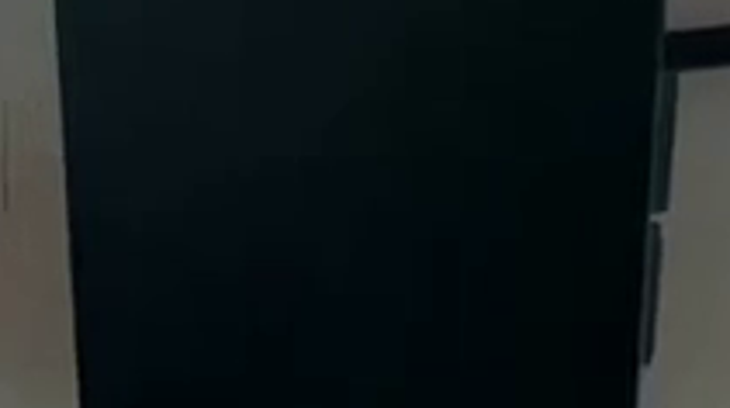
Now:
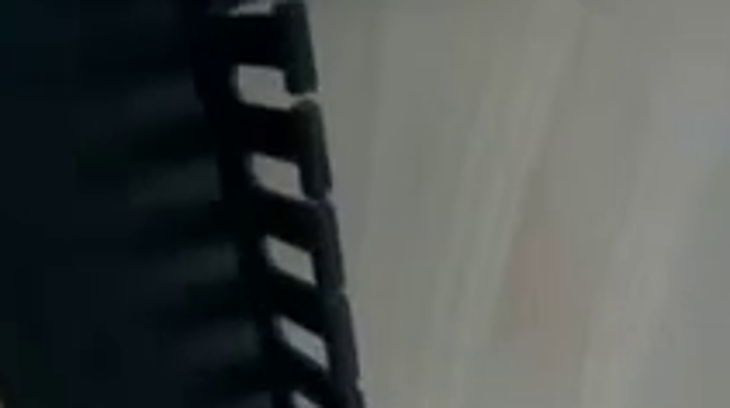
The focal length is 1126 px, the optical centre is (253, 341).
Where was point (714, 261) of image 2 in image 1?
out of view
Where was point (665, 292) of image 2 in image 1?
out of view
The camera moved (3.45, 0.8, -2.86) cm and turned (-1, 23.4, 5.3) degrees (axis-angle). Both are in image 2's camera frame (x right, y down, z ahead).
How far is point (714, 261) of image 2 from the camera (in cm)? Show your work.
Match in image 1: out of view, so can't triangulate
Estimated depth ≈ 24.6 cm
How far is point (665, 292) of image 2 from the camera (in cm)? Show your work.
Match in image 1: out of view, so can't triangulate
Estimated depth ≈ 24.3 cm
